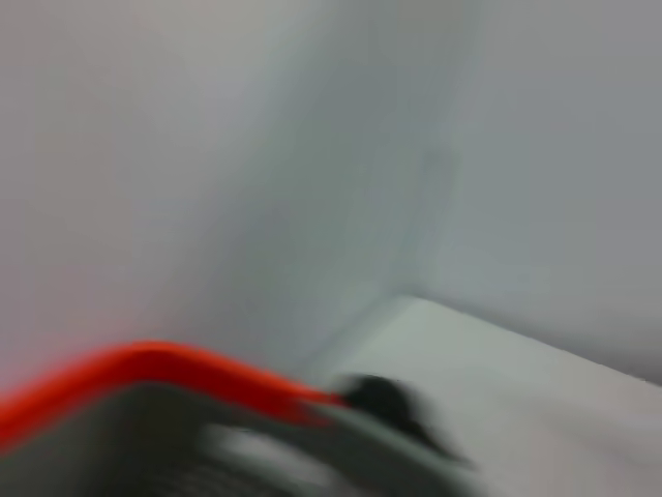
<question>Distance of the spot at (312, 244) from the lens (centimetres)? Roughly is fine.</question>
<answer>61 centimetres</answer>
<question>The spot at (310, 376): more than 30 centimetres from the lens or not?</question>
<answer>Yes</answer>
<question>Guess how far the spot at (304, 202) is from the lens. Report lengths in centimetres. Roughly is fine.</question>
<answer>56 centimetres</answer>
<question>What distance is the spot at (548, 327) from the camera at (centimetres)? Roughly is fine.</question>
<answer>82 centimetres</answer>
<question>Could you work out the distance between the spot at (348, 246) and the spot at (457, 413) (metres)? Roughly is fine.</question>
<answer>0.21 metres</answer>
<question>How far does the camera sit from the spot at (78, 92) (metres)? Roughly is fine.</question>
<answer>0.31 metres</answer>
